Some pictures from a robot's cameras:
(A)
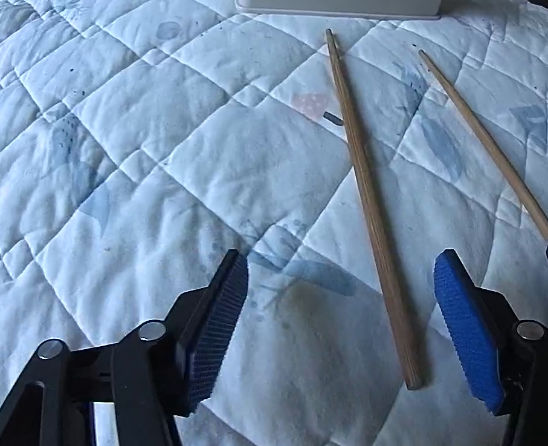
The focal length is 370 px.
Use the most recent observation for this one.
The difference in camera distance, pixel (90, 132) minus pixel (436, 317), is 0.046 m.
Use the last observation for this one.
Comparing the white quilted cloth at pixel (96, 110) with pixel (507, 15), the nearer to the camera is the white quilted cloth at pixel (96, 110).
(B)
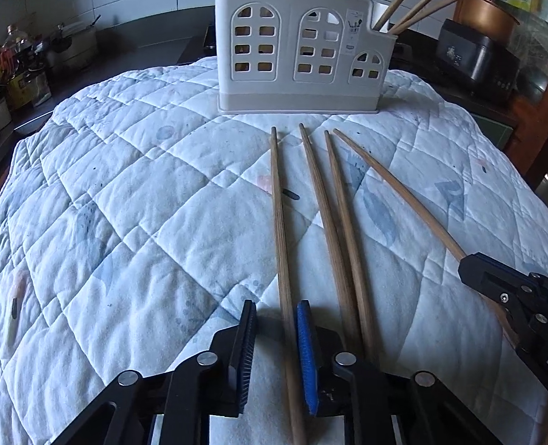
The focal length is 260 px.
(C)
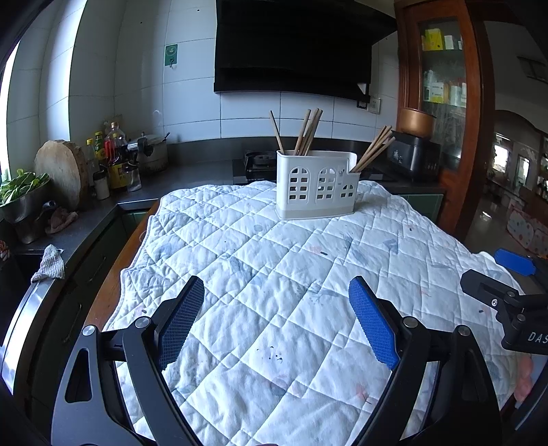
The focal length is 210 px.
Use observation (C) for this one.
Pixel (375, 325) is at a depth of 0.078 m.
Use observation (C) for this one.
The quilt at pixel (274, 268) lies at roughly 0.329 m from the camera.
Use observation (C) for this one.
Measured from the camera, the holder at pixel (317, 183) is 0.438 m away.
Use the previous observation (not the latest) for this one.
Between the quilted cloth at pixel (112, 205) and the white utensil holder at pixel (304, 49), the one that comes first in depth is the quilted cloth.
